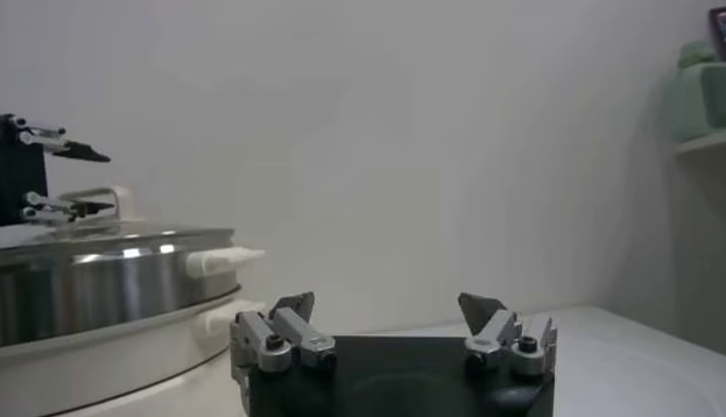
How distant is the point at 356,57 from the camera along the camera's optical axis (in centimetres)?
73.0

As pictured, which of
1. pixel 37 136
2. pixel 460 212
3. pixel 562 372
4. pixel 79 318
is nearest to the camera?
pixel 79 318

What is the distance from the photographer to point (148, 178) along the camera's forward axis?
71.7 centimetres

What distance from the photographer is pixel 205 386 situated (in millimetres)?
361

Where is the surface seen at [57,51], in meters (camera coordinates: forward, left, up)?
(0.719, 0.561, 0.288)

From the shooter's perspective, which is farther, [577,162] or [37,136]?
[577,162]

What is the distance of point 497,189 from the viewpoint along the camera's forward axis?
28.74 inches

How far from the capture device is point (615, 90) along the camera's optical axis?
74.7 centimetres

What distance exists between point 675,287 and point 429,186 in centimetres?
53.1

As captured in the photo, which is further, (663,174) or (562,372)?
(663,174)

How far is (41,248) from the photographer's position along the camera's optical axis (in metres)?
0.30

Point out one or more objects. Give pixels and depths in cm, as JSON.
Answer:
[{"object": "steamer", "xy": [99, 285], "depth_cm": 30.6}]

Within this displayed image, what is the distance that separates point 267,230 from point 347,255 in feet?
0.51

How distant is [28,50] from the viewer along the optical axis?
717mm

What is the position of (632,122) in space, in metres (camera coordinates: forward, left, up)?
(0.747, -0.531, 0.169)

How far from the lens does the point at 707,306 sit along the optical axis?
0.75m

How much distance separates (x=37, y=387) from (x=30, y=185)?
168 mm

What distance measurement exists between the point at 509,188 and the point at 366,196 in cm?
27.4
